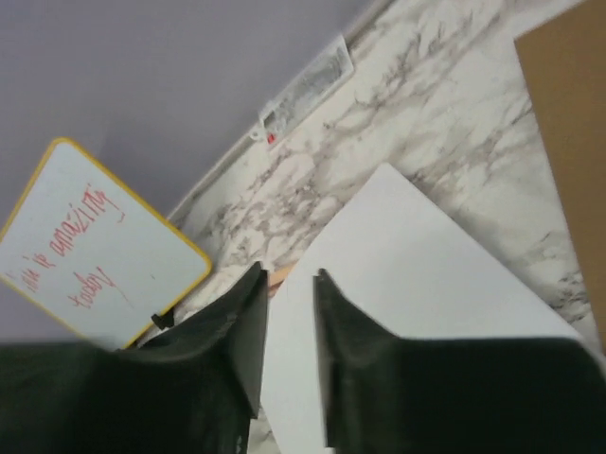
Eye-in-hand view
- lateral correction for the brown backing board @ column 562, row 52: right
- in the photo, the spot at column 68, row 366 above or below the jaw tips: below
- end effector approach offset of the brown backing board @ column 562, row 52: 8.3 inches
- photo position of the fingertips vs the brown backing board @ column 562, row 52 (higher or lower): lower
